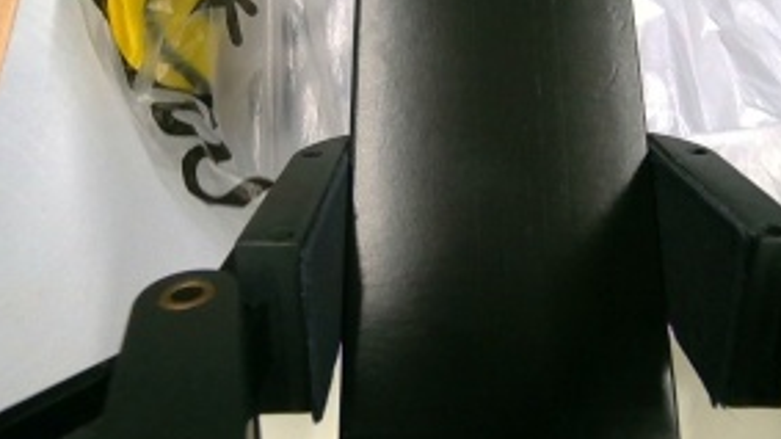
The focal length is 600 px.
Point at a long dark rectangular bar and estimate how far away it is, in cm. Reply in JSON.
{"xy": [509, 343], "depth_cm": 8.4}
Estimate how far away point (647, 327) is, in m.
0.085
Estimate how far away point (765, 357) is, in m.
0.071
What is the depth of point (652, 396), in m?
0.082
